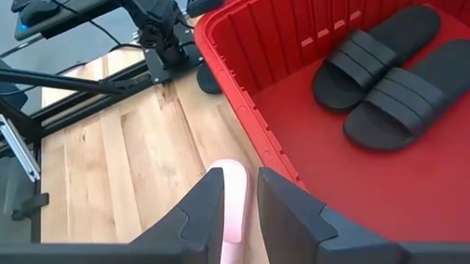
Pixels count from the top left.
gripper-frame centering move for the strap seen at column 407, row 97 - 26 cm right; 6 cm down
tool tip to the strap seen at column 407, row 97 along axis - 32 cm
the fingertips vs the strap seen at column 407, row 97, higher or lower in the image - lower
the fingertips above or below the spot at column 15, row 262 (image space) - above
